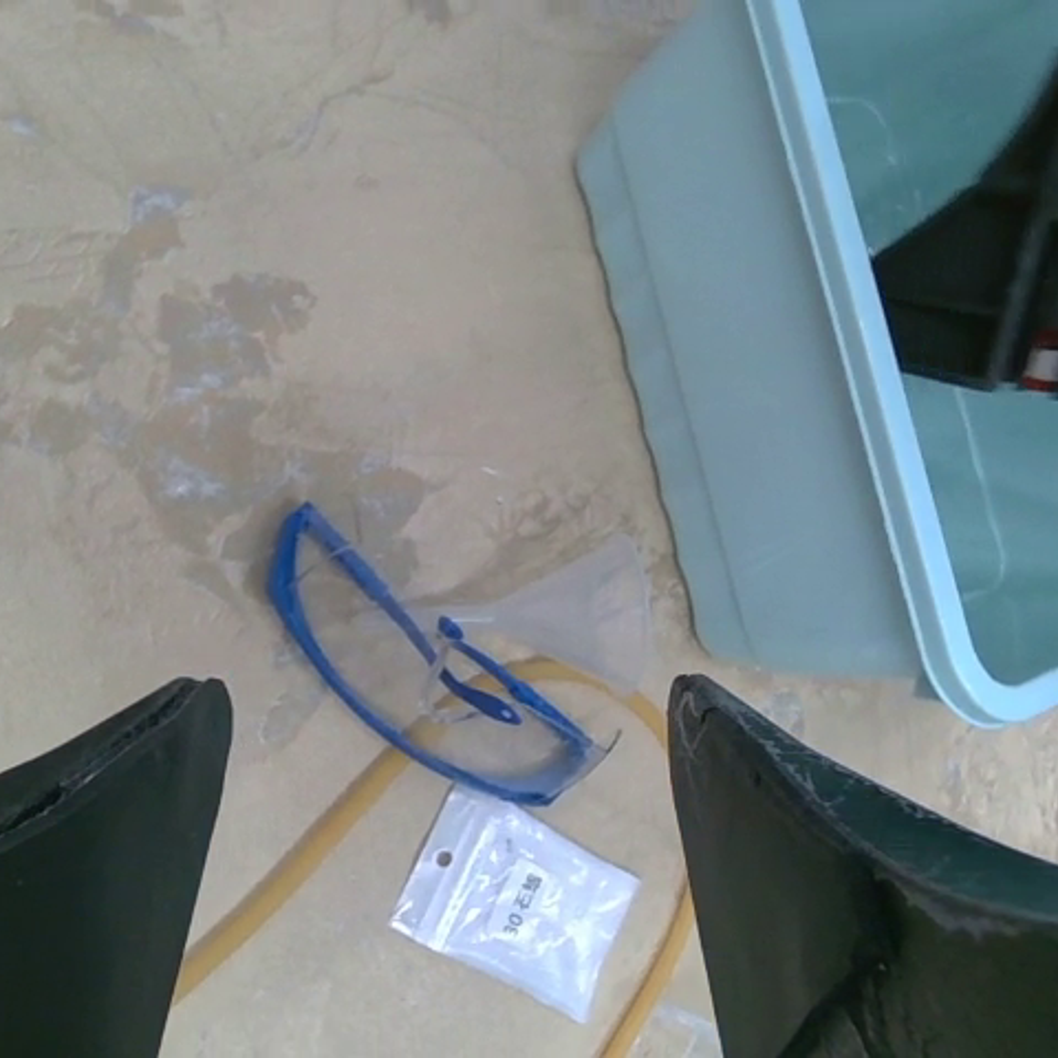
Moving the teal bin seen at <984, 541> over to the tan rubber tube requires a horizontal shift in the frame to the left.
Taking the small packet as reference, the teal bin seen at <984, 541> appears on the right side in the photo.
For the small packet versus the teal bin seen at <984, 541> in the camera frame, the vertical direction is down.
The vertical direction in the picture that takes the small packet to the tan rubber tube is up.
